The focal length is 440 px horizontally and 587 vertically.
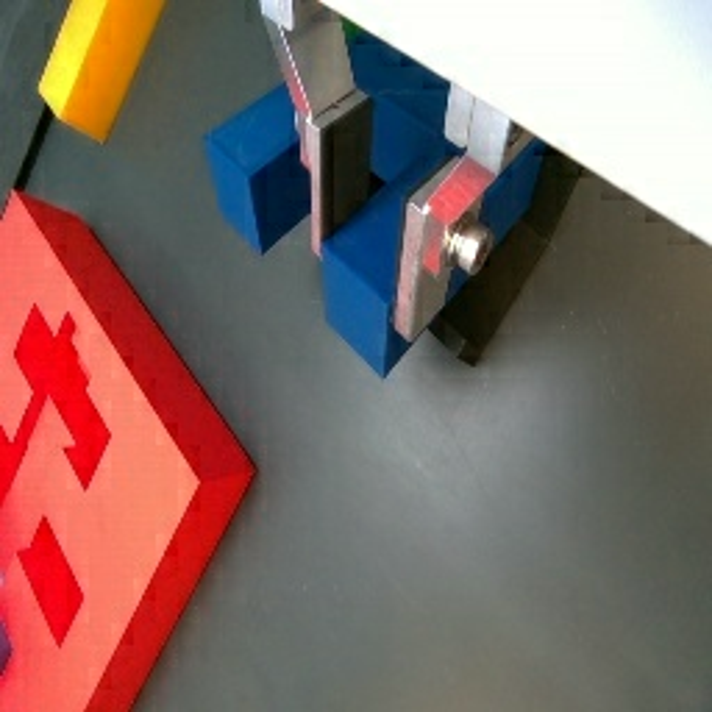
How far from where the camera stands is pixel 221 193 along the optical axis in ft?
0.667

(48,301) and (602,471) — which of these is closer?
(602,471)

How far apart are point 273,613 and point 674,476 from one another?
0.216 meters

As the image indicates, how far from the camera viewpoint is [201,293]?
0.301 m

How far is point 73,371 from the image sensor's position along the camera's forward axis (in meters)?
0.326

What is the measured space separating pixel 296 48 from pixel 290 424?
0.172 metres

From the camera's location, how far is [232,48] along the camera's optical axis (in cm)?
30.3

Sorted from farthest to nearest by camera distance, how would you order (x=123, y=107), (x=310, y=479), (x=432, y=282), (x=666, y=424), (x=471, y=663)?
(x=123, y=107)
(x=310, y=479)
(x=471, y=663)
(x=666, y=424)
(x=432, y=282)

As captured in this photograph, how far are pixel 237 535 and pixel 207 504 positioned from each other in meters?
0.043

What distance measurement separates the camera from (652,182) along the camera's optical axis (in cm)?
6.2

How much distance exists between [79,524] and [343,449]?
0.538 ft

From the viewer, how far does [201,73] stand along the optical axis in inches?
12.36

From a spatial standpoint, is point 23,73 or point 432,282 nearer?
point 432,282

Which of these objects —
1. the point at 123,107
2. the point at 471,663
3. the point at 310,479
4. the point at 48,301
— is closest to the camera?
the point at 471,663

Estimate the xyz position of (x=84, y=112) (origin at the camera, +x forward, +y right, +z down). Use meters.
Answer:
(0.331, -0.202, -0.142)

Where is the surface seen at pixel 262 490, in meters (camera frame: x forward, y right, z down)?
(0.272, -0.053, 0.062)

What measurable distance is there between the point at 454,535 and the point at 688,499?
10.1cm

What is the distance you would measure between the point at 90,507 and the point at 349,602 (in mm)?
159

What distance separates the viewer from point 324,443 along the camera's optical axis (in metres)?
0.256

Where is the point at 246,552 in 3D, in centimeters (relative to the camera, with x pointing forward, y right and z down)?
(27.4, -6.4, 9.1)

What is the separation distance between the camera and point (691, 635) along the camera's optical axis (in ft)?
0.595

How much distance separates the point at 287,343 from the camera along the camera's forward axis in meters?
0.271

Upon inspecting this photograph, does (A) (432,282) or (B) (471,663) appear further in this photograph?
(B) (471,663)
